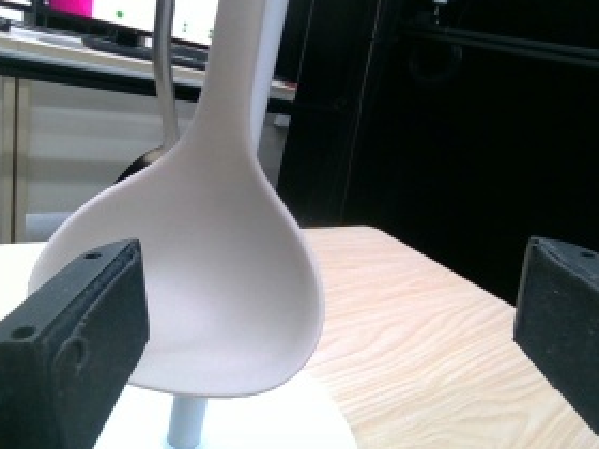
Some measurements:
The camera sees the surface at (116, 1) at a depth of 1.52 meters.
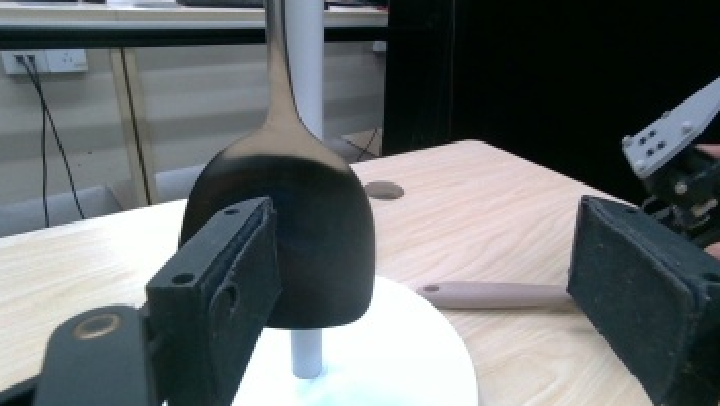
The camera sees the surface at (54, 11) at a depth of 1.11 meters.
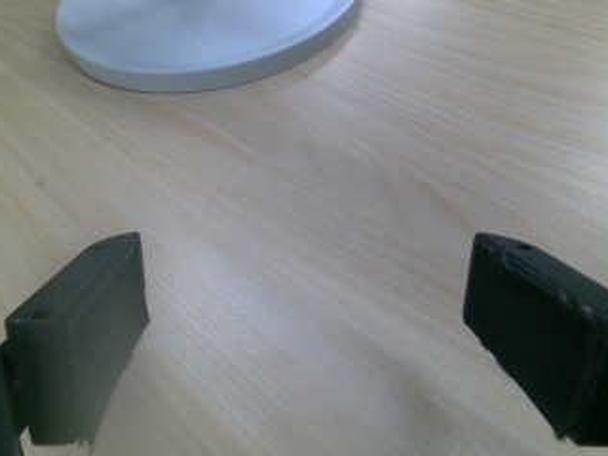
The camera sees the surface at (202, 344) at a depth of 0.14 meters.
